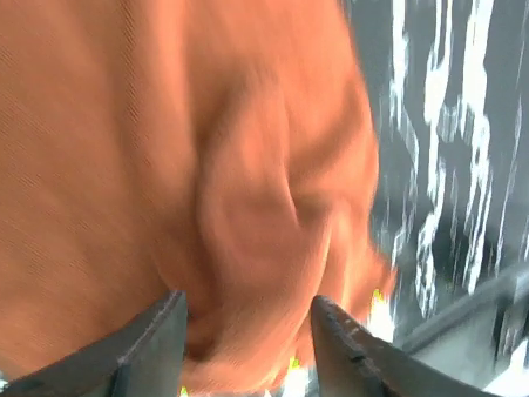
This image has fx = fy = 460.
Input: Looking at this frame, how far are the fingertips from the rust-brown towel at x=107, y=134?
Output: around 10 centimeters
